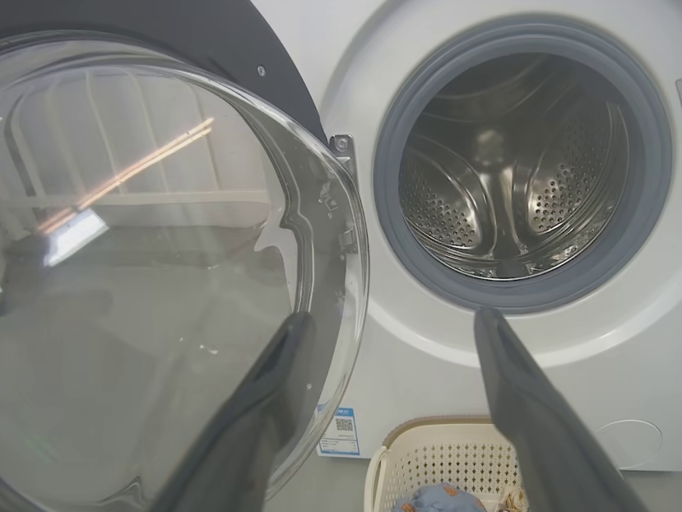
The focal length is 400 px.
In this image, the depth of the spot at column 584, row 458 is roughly 6.8 cm.
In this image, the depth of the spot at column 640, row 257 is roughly 43.3 cm.
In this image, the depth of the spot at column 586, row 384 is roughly 50.3 cm.
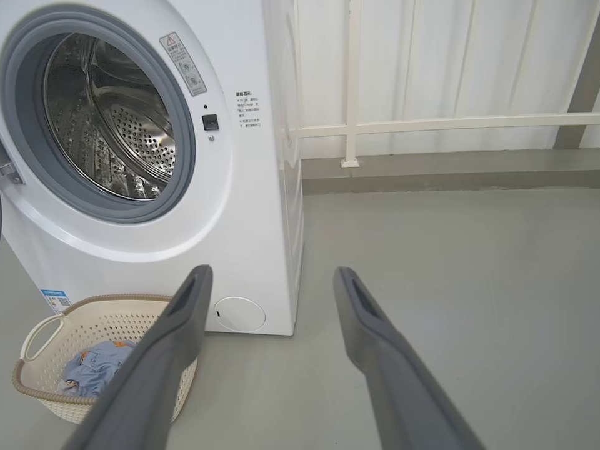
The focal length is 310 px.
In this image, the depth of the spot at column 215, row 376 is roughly 59.5 cm.
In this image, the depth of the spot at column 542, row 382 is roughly 56.8 cm.
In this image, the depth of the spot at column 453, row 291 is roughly 77.3 cm.
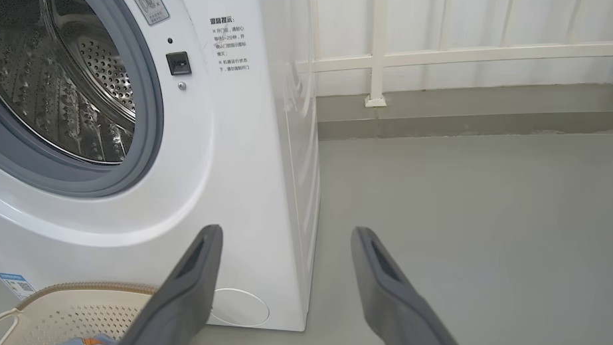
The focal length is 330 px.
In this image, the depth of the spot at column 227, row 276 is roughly 47.3 cm.
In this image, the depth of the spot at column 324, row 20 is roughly 110.4 cm.
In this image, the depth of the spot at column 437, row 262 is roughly 67.6 cm.
